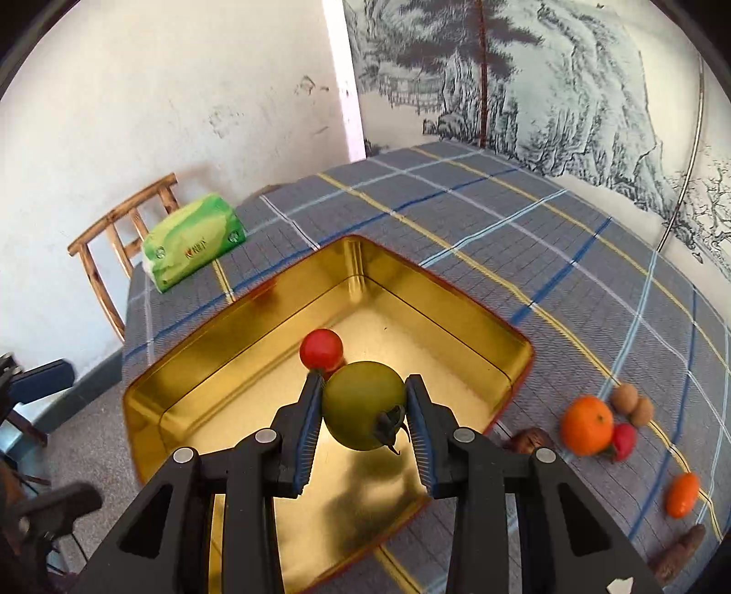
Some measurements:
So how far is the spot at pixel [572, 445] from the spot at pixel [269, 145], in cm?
I'd say 105.9 centimeters.
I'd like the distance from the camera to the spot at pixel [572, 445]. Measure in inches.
Approximately 5.1 inches.
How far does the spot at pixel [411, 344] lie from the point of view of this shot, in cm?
Close to 21.3 centimeters.
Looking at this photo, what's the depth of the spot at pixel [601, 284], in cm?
I'd estimate 23.3 centimeters.
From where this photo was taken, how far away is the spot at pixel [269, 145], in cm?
It's about 81.8 centimeters away.
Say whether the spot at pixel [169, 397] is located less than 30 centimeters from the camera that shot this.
Yep
